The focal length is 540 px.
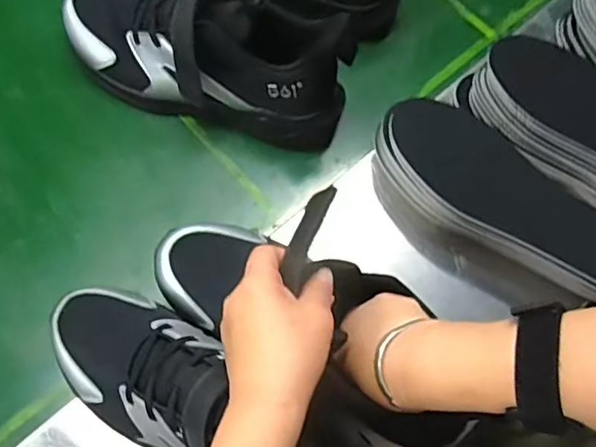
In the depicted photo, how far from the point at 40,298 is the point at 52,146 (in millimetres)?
157

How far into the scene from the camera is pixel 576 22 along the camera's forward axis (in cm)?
56.6

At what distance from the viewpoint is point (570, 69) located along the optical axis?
1.602ft

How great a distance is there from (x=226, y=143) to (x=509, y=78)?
0.267 meters

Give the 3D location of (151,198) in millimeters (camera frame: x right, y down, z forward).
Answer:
(-145, -24, 534)

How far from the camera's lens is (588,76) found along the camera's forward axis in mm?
486

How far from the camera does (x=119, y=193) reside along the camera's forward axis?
529 millimetres

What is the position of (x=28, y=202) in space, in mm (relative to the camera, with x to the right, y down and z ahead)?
(-262, -20, 518)

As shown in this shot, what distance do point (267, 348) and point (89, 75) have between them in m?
0.398

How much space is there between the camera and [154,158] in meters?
0.546

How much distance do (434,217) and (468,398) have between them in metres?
0.240

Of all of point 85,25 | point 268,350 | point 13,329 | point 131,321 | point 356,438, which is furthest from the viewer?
point 85,25

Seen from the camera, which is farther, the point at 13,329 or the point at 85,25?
the point at 85,25

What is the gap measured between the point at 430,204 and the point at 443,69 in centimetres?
18.6

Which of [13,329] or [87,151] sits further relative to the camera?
[87,151]

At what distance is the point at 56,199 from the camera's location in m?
0.520

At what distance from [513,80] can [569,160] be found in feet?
0.294

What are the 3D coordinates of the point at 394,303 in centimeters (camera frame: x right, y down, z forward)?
(6.5, 5.6, 37.4)

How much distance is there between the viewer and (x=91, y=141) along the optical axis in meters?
0.545

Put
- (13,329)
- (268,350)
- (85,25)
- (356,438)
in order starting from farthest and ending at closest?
(85,25) → (13,329) → (356,438) → (268,350)

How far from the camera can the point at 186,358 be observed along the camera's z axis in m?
0.365

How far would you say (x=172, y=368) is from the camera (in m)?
0.365
